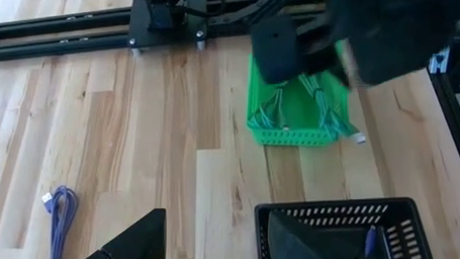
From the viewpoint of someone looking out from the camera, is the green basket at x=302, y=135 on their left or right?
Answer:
right
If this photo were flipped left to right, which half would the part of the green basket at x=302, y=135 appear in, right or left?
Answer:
left
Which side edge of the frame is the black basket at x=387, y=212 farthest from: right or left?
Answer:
left
